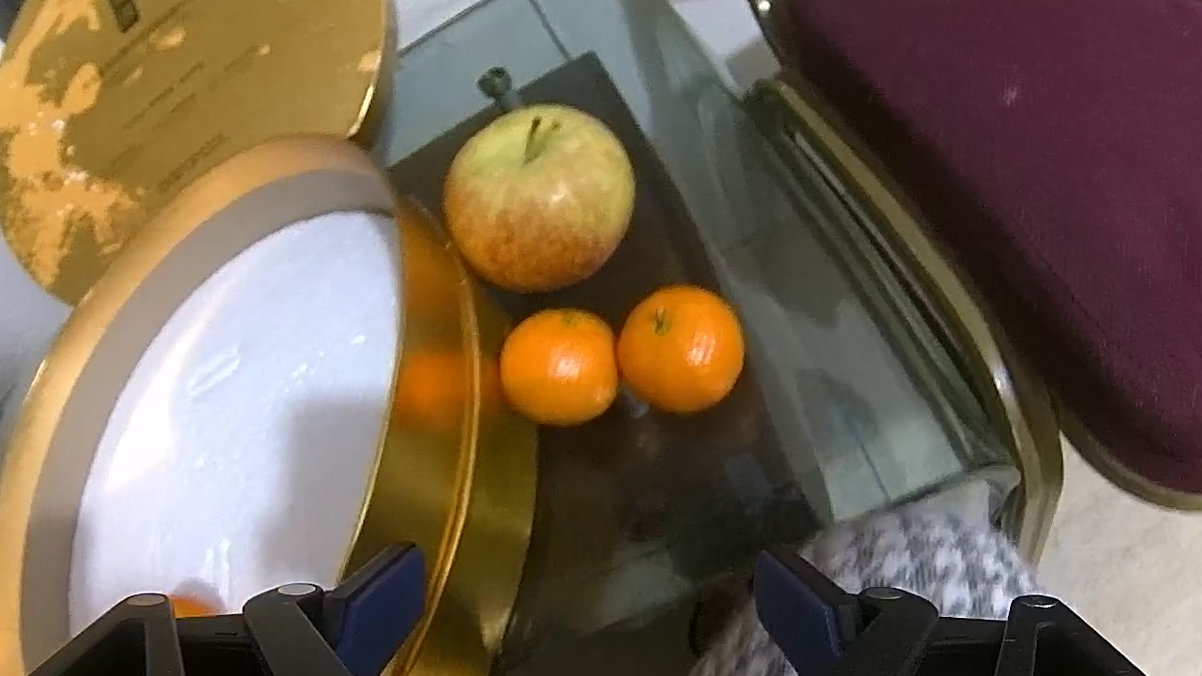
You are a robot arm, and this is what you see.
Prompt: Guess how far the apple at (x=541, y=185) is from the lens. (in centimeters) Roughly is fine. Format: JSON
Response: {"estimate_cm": 25}

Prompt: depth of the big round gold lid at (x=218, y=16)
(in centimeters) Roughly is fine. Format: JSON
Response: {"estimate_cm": 38}

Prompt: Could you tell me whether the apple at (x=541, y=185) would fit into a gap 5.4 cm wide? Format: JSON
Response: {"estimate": false}

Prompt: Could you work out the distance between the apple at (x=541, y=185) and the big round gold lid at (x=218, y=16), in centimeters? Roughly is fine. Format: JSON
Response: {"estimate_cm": 33}

